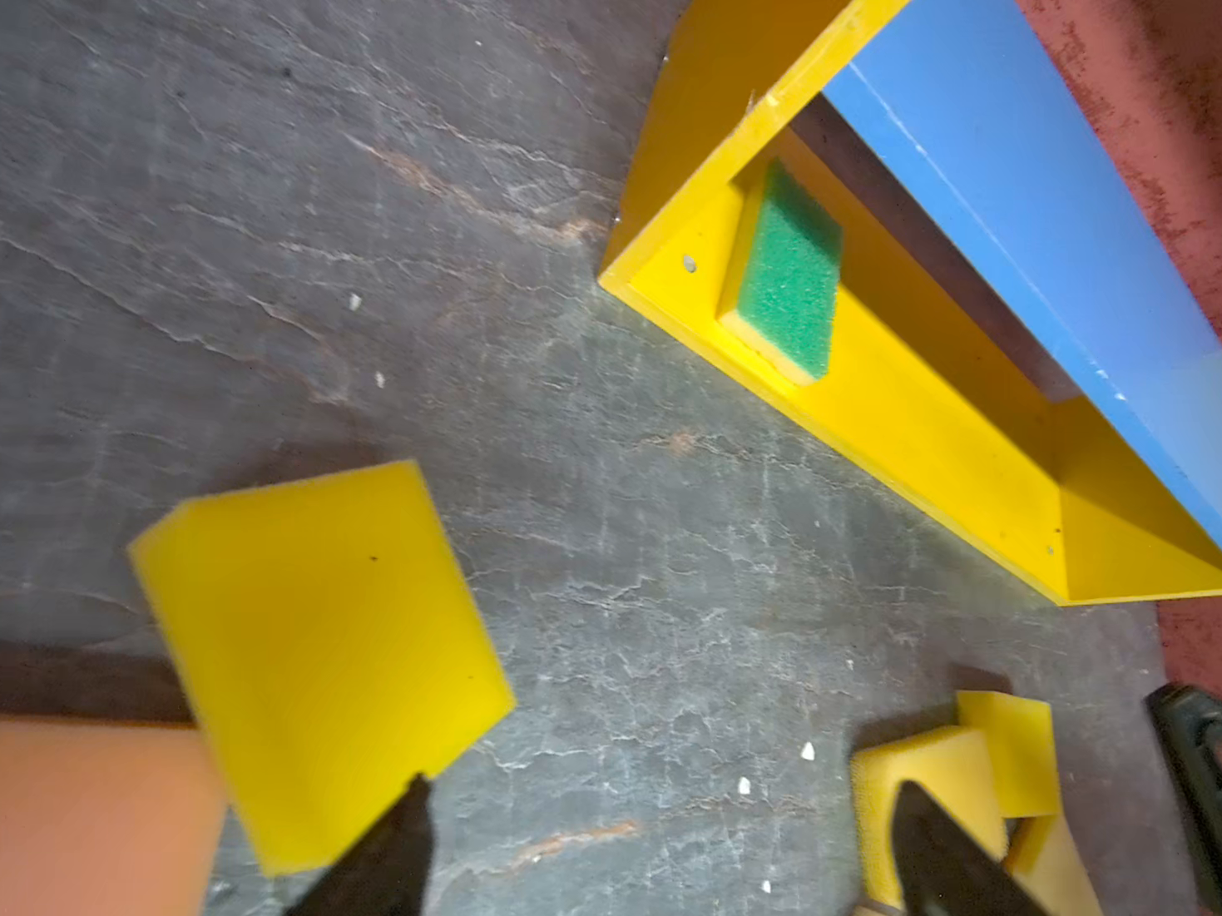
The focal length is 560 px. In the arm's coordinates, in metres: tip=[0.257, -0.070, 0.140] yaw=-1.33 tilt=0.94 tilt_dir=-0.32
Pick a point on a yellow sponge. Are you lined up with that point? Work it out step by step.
Yellow sponge: at (319, 658)
Where the gripper would land if it went straight down: (465, 757)
Error right in the picture ≈ -0.043 m
Error up in the picture ≈ 0.026 m
Picture right, in the arm's axes = (cos(yaw), sin(yaw)) = (cos(-1.33), sin(-1.33)) = (0.238, -0.971)
Picture up, in the arm's axes = (-sin(yaw), cos(yaw)) = (0.971, 0.238)
Move = error right × picture right + error up × picture up = -0.043 × (0.238, -0.971) + 0.026 × (0.971, 0.238) = (0.015, 0.048) m
Goal = tip + move = (0.257, -0.070) + (0.015, 0.048) = (0.272, -0.022) m
Length of the move = √(0.015² + 0.048²) = 0.050 m
Lined up (within 0.02 m)? 0.050 ≥ 0.02, so no
